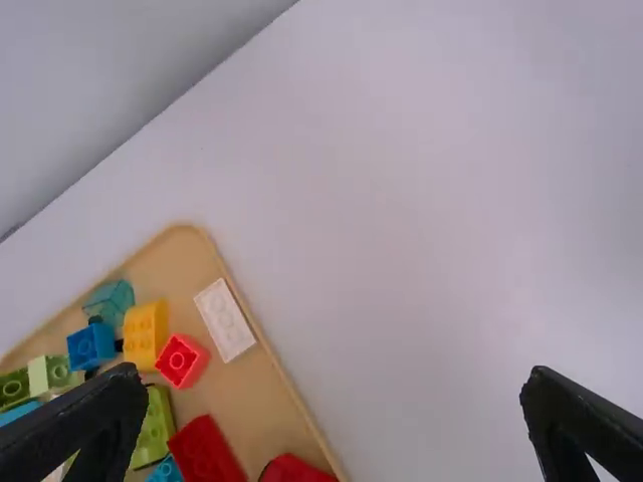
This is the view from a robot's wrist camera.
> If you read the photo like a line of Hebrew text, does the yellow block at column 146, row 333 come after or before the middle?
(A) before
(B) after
B
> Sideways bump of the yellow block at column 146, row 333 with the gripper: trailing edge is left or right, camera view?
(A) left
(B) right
B
